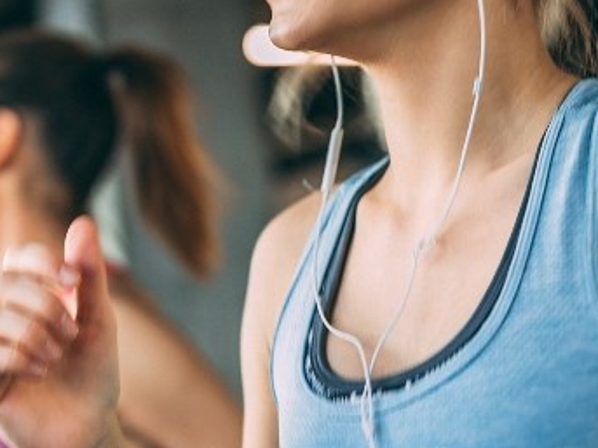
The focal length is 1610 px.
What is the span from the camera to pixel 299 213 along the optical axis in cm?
123

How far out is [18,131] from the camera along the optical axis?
2.08 meters

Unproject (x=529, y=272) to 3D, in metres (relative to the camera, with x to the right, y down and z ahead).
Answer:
(0.13, 0.03, 0.93)

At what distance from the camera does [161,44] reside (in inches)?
220

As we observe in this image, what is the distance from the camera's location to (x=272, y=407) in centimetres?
116

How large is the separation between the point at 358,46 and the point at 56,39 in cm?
121

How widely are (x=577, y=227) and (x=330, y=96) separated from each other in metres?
0.77

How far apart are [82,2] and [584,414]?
4859 mm

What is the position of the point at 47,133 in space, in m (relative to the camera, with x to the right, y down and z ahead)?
(-0.33, -0.12, 2.09)

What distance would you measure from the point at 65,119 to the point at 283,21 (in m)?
1.10

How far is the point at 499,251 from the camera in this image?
98 cm

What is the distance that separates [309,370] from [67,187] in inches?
44.3

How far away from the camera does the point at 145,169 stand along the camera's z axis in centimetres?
224

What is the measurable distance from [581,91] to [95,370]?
1.20 feet

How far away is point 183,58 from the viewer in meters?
5.57

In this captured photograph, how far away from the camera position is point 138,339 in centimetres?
177

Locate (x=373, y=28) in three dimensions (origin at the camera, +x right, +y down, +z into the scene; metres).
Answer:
(0.05, -0.13, 1.04)

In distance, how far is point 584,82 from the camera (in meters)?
1.03
